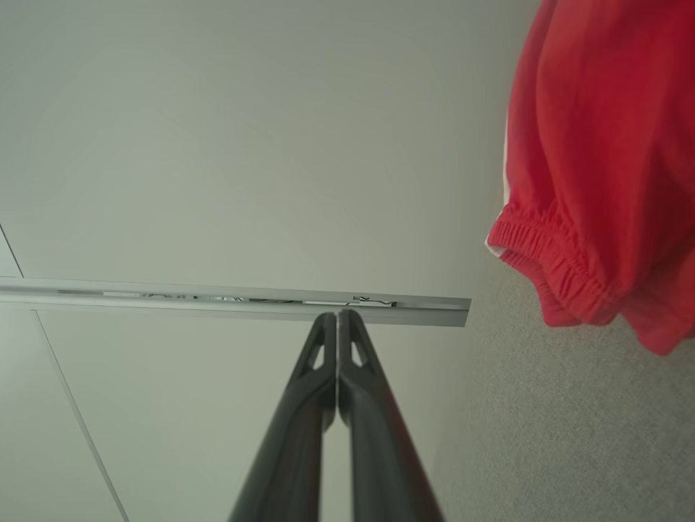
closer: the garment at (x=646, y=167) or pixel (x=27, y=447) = garment at (x=646, y=167)
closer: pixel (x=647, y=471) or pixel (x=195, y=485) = pixel (x=647, y=471)
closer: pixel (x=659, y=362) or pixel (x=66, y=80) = pixel (x=659, y=362)
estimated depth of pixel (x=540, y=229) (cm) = 17.0
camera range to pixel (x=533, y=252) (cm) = 16.9
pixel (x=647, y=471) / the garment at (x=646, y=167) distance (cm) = 14.9
